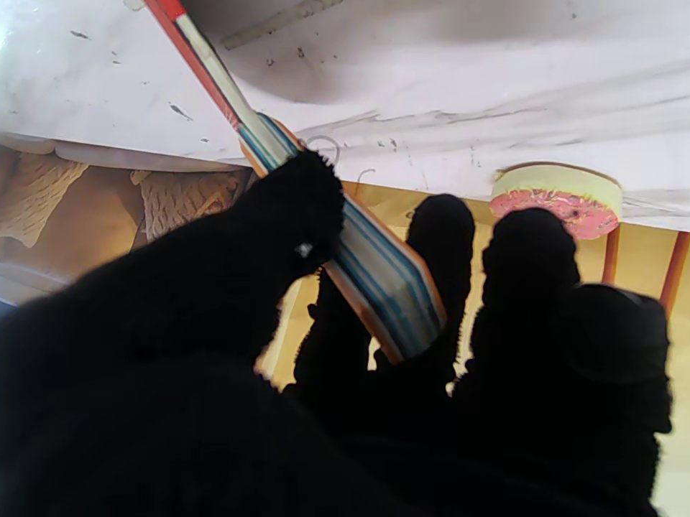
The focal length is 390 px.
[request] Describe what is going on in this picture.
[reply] A dark, fuzzy gripper fills much of the view, with a striped object held among its fingers. Behind it is a white, marble-like surface with grey veins, and a round pink and cream object sits at its edge. Some knitted-looking beige fabric is visible at the left.
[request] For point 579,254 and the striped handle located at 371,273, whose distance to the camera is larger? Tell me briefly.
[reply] Point 579,254 is deeper.
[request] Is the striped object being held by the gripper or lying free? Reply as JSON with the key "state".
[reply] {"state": "held"}
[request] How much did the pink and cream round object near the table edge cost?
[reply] The photo doesn't show a price, so I can't tell what it cost.
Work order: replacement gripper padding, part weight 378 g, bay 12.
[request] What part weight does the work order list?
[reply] 378 g
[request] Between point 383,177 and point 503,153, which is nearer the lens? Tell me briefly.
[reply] point 503,153
